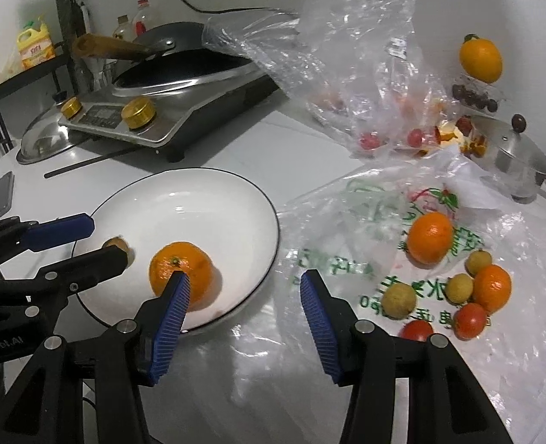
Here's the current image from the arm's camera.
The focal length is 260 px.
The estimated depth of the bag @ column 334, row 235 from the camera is 23 cm.
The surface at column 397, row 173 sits 21 cm from the camera.
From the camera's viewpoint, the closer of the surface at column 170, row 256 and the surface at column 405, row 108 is the surface at column 170, row 256.
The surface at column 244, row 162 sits 33 cm from the camera.
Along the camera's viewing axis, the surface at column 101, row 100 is 34 cm out.
